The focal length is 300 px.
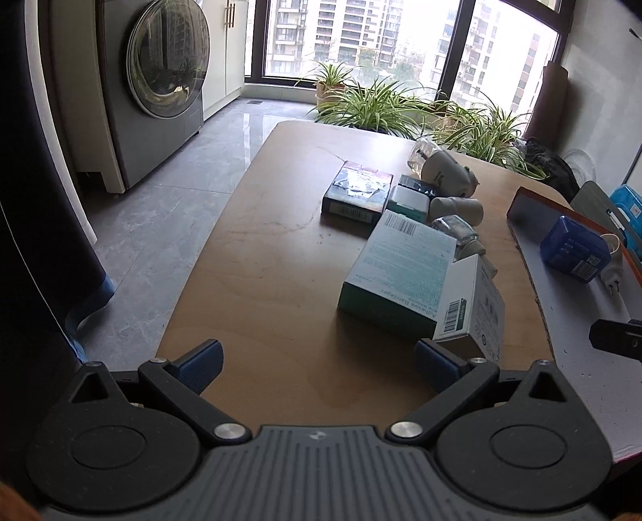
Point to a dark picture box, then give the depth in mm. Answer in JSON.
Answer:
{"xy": [358, 190], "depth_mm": 281}

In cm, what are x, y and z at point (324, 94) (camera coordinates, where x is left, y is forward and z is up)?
(-2.7, 132.7, 91.2)

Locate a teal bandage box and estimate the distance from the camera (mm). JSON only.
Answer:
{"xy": [397, 273], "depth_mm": 196}

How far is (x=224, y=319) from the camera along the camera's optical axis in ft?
0.632

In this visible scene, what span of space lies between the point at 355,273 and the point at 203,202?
0.792 metres

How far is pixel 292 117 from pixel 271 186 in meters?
1.324

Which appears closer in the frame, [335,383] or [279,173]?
[335,383]

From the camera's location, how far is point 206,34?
0.816 m

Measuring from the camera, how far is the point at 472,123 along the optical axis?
1132 mm

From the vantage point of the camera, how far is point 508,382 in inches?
3.02

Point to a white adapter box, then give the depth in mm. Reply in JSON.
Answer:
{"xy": [472, 309], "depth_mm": 153}

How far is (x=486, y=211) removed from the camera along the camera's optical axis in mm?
329

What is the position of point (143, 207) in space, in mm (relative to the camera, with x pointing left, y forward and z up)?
(553, 813, 212)

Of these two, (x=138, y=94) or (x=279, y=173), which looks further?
(x=138, y=94)

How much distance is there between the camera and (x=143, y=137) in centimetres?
79.1

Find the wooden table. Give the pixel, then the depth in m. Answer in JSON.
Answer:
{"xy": [261, 280], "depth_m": 0.219}

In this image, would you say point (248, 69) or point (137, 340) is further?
point (248, 69)

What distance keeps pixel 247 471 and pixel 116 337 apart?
2.112 feet

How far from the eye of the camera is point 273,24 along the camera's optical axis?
131.4cm

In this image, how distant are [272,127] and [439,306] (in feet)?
4.484

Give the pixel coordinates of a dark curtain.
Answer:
[37,240]

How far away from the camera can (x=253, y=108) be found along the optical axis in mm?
1467
